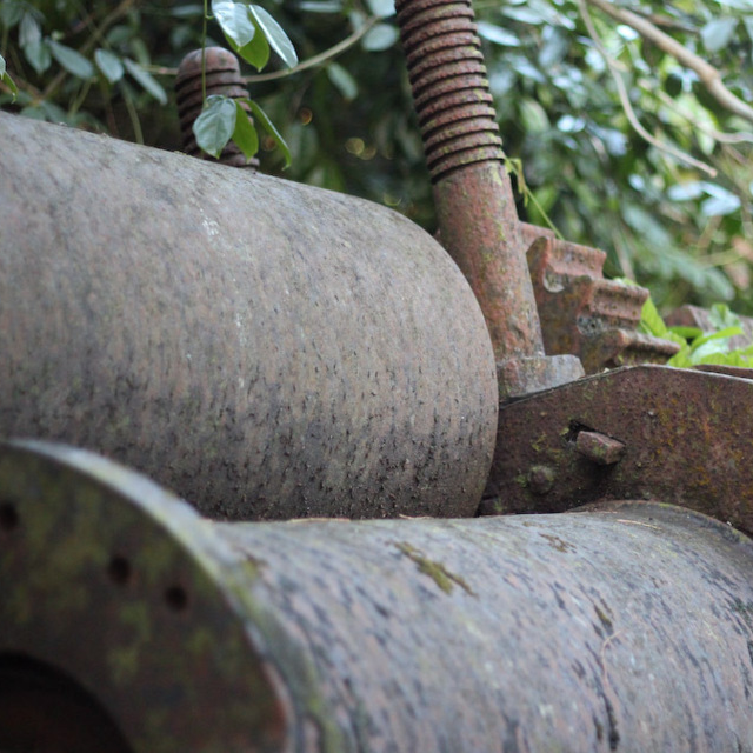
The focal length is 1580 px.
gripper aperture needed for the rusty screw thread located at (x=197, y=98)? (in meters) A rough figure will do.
0.08
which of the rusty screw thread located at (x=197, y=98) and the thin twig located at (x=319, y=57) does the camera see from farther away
thin twig
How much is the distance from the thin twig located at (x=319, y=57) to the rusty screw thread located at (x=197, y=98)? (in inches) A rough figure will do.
19
